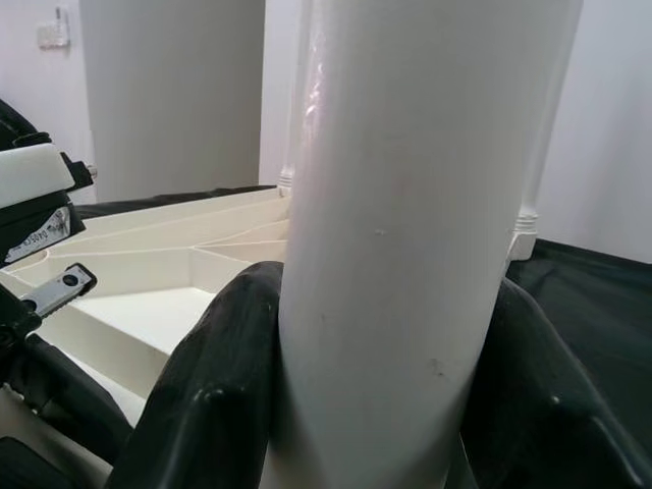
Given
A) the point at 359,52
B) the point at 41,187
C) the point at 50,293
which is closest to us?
the point at 359,52

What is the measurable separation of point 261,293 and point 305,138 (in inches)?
1.04

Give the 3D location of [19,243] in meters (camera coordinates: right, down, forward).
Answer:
(-0.088, 0.001, 0.117)

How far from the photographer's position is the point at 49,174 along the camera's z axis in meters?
0.12

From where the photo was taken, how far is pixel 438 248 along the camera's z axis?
55mm

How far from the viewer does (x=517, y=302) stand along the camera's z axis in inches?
2.68

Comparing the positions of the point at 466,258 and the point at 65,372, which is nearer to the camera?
the point at 466,258

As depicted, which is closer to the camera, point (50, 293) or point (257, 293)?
point (257, 293)

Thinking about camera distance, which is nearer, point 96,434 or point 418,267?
point 418,267

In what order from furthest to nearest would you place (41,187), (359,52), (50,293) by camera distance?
(50,293) → (41,187) → (359,52)

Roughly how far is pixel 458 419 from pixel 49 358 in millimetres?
178

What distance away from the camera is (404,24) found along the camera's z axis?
53mm

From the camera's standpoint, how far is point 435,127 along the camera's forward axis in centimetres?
5.4

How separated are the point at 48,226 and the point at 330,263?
10.6 centimetres

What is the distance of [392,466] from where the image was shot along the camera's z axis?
63 mm

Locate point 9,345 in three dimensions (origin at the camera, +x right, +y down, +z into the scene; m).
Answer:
(-0.129, 0.043, 0.166)

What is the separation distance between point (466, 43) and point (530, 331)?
0.140 ft

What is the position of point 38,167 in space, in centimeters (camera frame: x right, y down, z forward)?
(-8.3, -2.1, 11.7)

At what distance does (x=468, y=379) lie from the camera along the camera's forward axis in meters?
0.06

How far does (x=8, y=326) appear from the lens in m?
0.16

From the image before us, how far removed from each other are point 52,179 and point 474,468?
0.13 meters

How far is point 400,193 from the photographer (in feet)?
0.18
